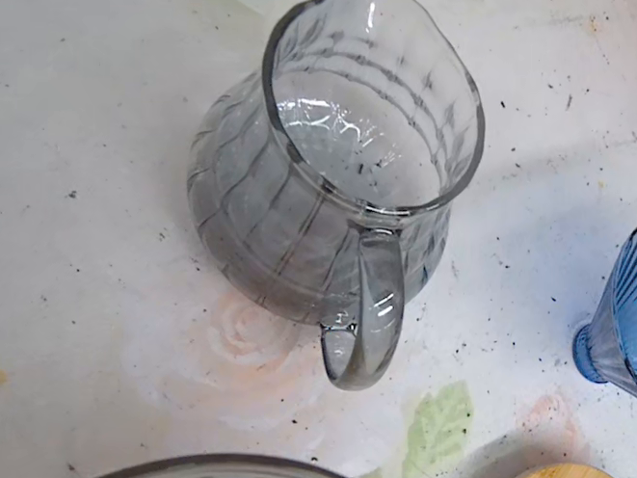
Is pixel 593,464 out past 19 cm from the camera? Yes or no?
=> Yes
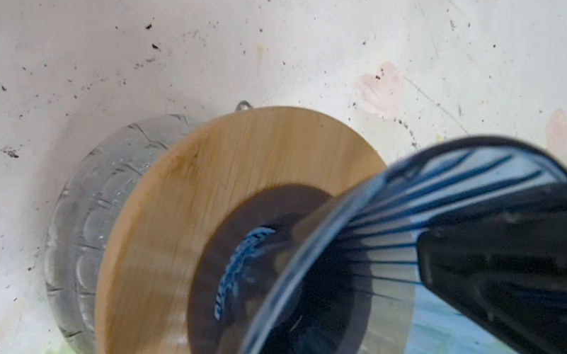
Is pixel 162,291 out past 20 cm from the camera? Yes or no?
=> No
